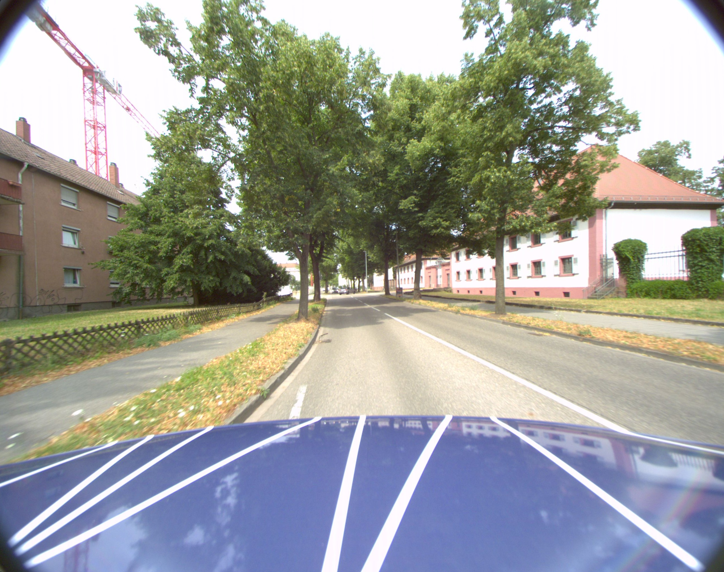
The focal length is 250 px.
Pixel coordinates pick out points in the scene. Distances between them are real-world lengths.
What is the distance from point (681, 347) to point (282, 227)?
1104 cm

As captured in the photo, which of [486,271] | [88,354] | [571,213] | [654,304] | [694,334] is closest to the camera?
[88,354]

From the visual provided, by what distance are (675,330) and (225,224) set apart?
48.0ft

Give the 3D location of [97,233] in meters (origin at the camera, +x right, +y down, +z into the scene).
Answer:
(-20.42, -4.27, 19.54)

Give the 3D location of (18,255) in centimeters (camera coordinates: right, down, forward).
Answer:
(-1839, -175, 1355)

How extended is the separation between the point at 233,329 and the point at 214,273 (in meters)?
13.4

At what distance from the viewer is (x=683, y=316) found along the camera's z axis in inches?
389

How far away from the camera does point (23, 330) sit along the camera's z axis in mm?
10822

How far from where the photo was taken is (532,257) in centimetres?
2507

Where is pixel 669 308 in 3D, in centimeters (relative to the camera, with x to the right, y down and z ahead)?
(1499, 95, 1244)

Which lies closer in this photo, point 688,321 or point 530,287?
point 688,321

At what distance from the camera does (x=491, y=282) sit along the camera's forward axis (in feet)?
104

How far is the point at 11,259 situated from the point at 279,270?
18.5m

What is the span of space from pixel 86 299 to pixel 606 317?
101 ft

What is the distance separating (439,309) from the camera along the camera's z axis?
16.5 m

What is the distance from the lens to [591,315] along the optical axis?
11486 mm

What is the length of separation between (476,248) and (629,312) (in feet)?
35.8

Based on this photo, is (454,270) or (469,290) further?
(454,270)

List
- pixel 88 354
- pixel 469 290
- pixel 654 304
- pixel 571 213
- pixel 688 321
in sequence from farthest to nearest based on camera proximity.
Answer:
pixel 469 290
pixel 654 304
pixel 571 213
pixel 688 321
pixel 88 354

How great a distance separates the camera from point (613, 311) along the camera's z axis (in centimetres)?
1214

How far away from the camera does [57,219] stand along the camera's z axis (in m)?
16.6

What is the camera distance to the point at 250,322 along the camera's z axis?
12.1 meters
